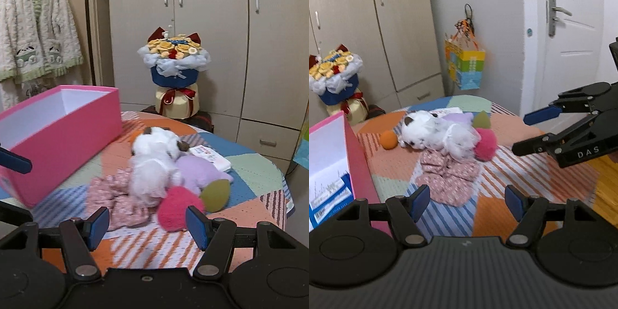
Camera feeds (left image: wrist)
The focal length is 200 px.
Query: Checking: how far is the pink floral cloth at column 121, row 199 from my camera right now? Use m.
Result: Somewhere near 0.279 metres.
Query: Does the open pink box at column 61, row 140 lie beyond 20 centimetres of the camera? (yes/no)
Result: Yes
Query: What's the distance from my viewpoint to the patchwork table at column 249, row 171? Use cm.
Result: Its depth is about 37.5 centimetres.
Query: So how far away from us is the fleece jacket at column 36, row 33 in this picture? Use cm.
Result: The camera is 84.8 centimetres from the fleece jacket at column 36, row 33.
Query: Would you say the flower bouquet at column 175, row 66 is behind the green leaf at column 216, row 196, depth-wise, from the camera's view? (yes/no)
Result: Yes
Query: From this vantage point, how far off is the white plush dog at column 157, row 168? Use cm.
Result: 25.4 centimetres, roughly.
